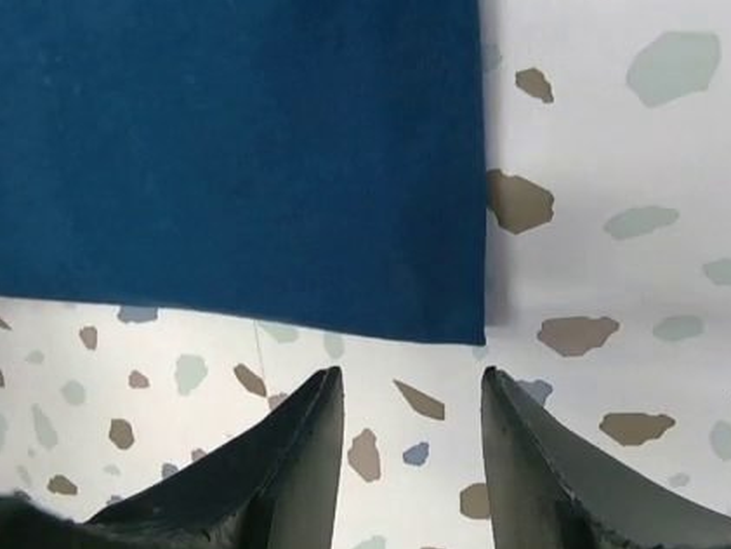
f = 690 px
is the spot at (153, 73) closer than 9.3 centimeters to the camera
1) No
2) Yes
1)
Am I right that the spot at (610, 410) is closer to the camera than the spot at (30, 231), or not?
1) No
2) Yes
2)
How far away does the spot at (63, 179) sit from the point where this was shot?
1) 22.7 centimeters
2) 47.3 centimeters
1)
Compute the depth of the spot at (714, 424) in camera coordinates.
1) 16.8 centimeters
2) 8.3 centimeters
1)
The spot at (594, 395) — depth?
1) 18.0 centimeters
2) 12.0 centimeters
1)
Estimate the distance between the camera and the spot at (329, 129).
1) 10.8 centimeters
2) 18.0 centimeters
2)
